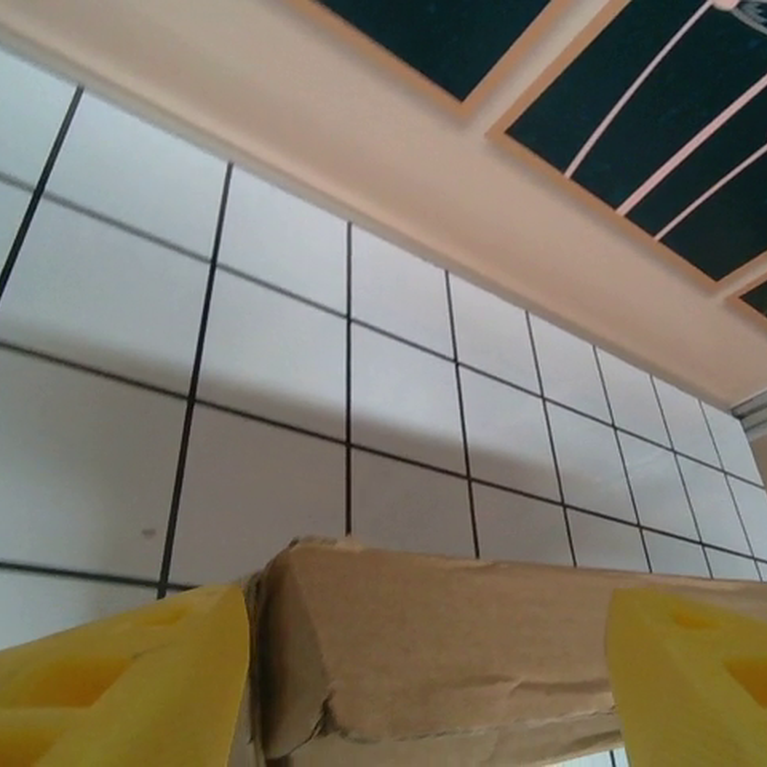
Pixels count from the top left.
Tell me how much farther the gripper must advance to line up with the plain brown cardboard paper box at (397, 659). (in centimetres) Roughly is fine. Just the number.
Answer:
3
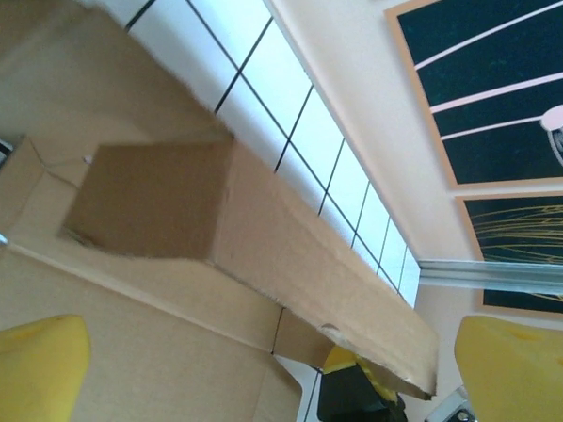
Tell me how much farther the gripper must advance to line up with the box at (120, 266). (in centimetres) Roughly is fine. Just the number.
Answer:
15
